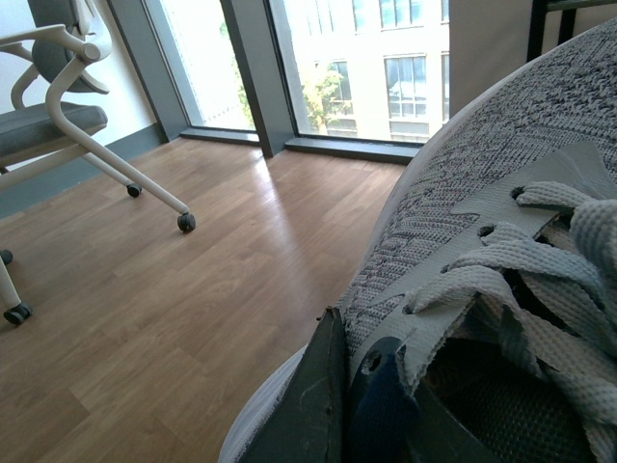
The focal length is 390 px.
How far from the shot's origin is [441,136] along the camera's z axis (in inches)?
5.78

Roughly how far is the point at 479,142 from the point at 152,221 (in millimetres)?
1475

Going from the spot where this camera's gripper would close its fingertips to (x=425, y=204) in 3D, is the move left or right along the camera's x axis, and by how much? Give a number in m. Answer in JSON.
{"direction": "right", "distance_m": 0.027}

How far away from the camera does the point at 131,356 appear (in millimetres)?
856

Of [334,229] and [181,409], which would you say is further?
[334,229]

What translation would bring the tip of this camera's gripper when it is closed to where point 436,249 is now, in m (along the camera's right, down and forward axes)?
(0.023, -0.018, -0.005)

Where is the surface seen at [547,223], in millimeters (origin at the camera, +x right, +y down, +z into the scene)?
(61, -3, 97)

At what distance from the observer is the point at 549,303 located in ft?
0.364

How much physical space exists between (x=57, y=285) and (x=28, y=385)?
414mm

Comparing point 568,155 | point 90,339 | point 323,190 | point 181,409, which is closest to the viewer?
point 568,155

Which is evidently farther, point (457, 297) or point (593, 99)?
point (593, 99)

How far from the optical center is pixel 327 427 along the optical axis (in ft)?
0.200

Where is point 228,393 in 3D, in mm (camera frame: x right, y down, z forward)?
(-151, 294, 724)

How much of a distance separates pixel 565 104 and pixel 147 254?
1275mm

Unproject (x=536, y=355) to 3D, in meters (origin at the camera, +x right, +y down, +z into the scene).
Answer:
(0.049, 0.026, 0.082)

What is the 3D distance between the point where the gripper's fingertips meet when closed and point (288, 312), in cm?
78.3

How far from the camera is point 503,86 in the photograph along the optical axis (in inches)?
5.48

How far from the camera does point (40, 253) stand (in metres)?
1.399

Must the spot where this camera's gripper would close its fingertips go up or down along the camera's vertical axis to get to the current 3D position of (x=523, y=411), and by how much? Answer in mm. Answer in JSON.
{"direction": "down", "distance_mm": 26}

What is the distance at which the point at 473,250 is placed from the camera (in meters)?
0.089

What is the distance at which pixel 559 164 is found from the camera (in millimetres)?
100

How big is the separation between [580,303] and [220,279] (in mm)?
1008

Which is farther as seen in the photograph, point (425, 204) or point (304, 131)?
point (304, 131)

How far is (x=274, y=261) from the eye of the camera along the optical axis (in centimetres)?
104.9

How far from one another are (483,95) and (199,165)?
6.055 ft

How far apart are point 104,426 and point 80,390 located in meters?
0.133

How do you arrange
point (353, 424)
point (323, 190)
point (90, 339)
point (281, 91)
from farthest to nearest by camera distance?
point (281, 91) → point (323, 190) → point (90, 339) → point (353, 424)
